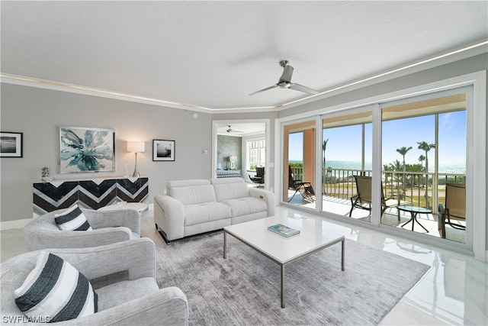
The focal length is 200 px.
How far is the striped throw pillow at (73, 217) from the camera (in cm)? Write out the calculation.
Opposite edges: (59, 229), (85, 215)
Physical size ≈ 26.1 cm
Size in the image = √((85 − 59)² + (229 − 215)²) = 30 px
Distance from the camera = focal length × physical size / size in the image = 200 × 26.1 / 30 = 174.0 cm
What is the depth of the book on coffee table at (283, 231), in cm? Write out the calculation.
Opposite edges: (267, 227), (299, 232)
Physical size ≈ 37.4 cm
Size in the image = √((299 − 267)² + (232 − 227)²) = 32 px
Distance from the camera = focal length × physical size / size in the image = 200 × 37.4 / 32 = 233.8 cm
